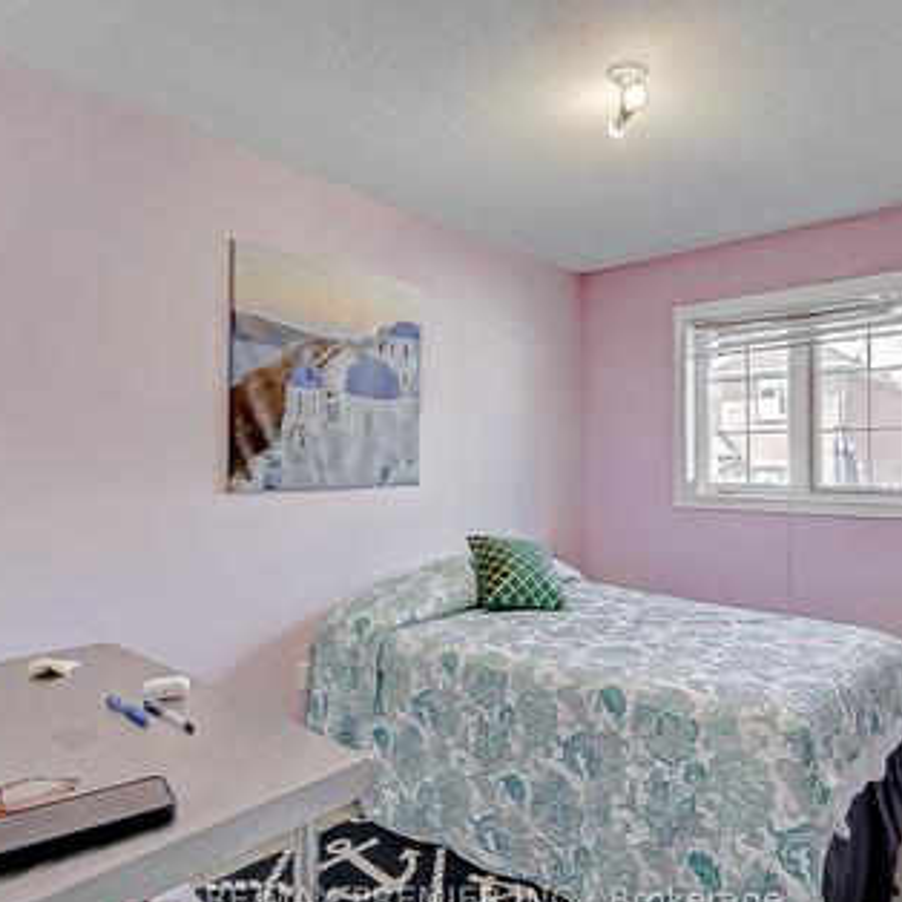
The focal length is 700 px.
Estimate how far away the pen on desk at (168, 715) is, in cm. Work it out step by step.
Opposite edges: (143, 700), (195, 730)
True size ≈ 11.5 cm
Size in pixels = √((195 − 143)² + (730 − 700)²) = 60 px
Depth = focal length × true size ÷ size in pixels = 700 × 11.5 ÷ 60 = 134.2 cm
